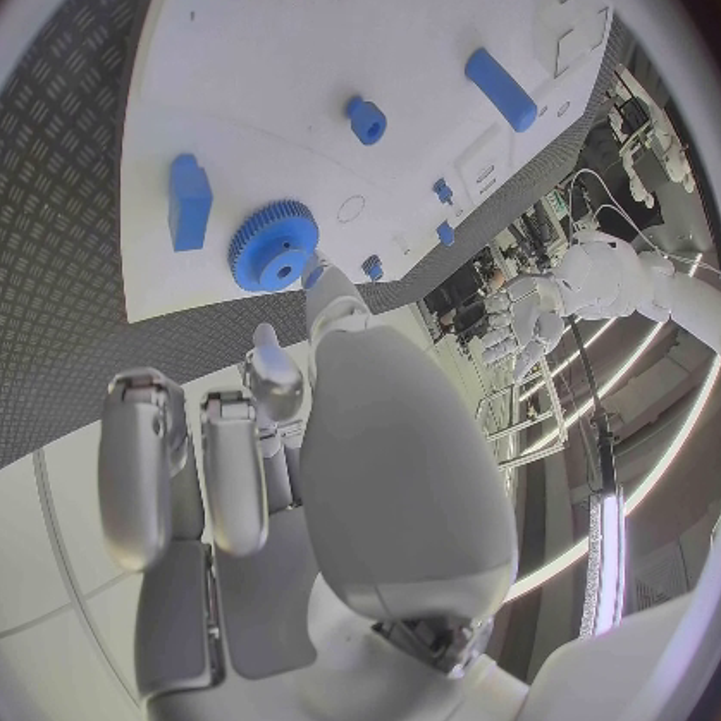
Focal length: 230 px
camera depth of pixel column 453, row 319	209 centimeters
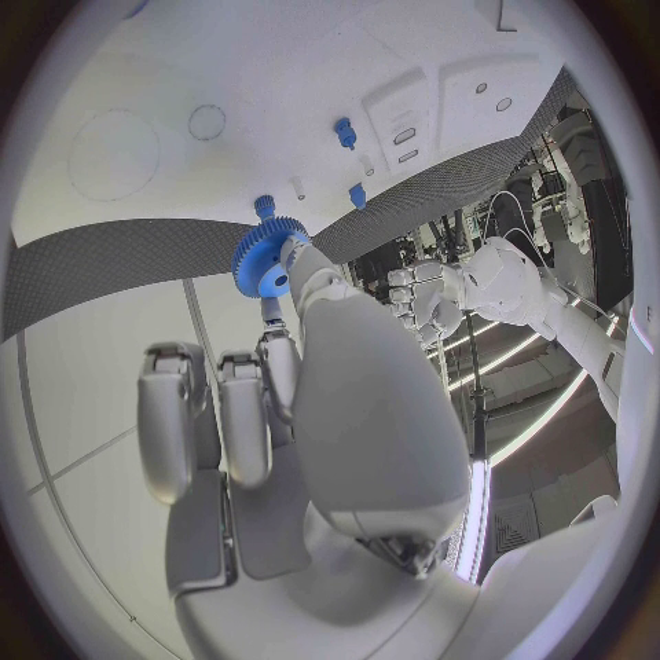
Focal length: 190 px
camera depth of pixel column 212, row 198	14 centimeters
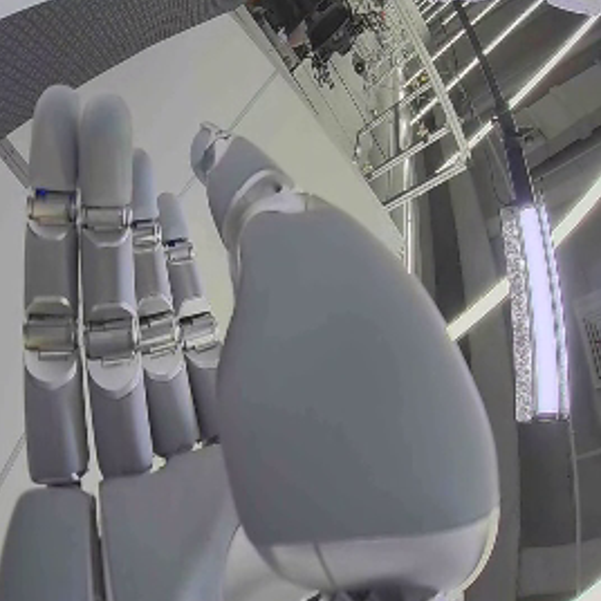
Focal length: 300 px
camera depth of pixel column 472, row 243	284 centimeters
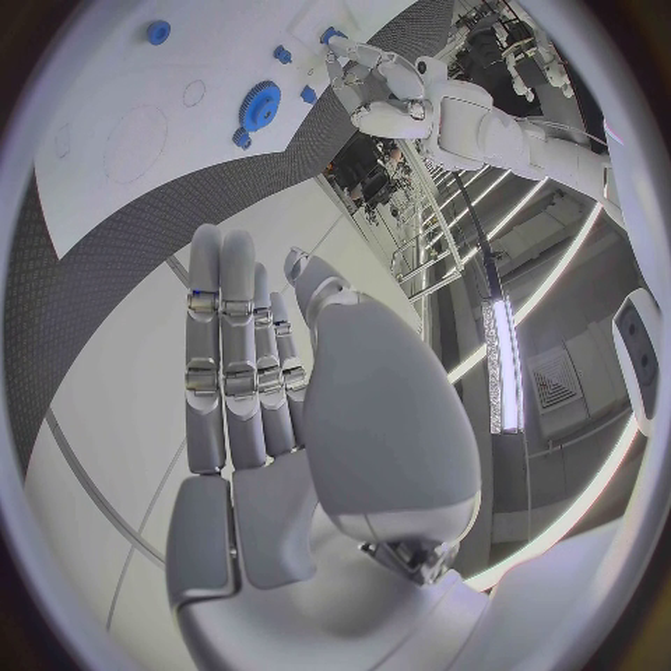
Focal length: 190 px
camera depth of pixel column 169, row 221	19 centimeters
